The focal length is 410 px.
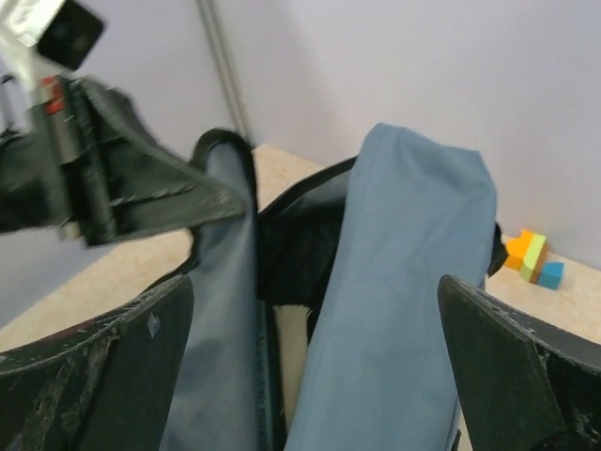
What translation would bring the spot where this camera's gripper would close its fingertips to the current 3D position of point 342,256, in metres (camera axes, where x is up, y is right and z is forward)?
(0.001, 0.022, 0.117)

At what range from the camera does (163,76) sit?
2.766ft

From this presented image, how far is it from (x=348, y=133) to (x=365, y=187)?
1.874 feet

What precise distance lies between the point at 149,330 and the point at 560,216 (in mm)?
669

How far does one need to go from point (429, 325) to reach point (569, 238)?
1.739ft

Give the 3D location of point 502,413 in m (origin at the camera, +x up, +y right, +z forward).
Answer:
(-0.045, 0.049, 0.093)

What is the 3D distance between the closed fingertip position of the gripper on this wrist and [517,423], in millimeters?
79

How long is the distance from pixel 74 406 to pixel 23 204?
0.22m

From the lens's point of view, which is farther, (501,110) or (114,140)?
(501,110)

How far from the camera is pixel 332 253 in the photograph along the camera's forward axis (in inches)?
18.67

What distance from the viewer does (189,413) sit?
24.4 centimetres

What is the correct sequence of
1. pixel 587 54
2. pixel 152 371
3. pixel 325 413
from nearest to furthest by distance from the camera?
pixel 152 371 → pixel 325 413 → pixel 587 54

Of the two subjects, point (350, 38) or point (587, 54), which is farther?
point (350, 38)

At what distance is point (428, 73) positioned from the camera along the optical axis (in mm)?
623

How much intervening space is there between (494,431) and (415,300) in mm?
143

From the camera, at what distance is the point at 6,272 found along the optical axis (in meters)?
0.76

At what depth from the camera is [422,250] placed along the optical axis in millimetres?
252

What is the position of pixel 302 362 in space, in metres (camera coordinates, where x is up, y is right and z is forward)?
(-0.128, 0.003, 0.380)

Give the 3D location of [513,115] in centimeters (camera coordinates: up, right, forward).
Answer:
(16.0, 30.9, 56.8)

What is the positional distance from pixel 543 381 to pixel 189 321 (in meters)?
0.11

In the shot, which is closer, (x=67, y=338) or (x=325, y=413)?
(x=67, y=338)

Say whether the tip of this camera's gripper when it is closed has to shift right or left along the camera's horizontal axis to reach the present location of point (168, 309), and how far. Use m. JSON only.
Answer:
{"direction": "left", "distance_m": 0.046}

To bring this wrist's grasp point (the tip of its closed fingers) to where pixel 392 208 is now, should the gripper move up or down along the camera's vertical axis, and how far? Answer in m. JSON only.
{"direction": "up", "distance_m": 0.033}

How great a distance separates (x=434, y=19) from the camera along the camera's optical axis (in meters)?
0.57

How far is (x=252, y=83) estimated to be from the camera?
927 millimetres

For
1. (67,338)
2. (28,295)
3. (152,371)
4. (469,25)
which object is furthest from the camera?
(28,295)

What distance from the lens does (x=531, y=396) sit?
3.16 inches
